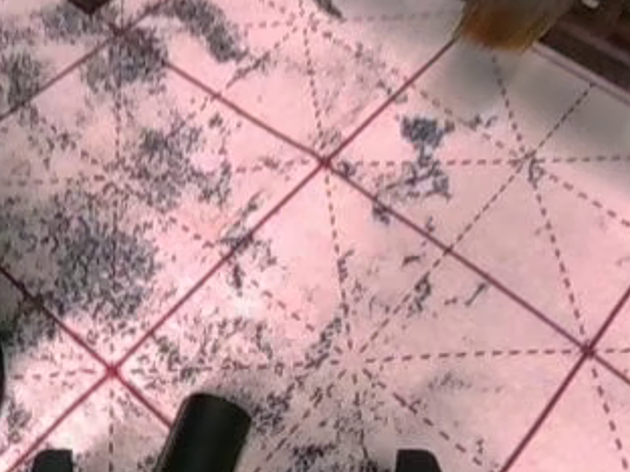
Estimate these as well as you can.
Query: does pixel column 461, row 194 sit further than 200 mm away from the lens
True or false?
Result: True.
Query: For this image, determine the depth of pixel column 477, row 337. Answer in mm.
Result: 245 mm.
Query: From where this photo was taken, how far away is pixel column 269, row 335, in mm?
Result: 237 mm.
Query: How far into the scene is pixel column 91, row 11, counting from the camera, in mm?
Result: 299 mm.
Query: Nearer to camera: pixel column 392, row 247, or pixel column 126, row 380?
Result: Pixel column 126, row 380.
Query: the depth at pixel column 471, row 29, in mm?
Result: 227 mm.
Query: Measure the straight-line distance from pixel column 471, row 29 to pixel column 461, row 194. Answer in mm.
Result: 63 mm.
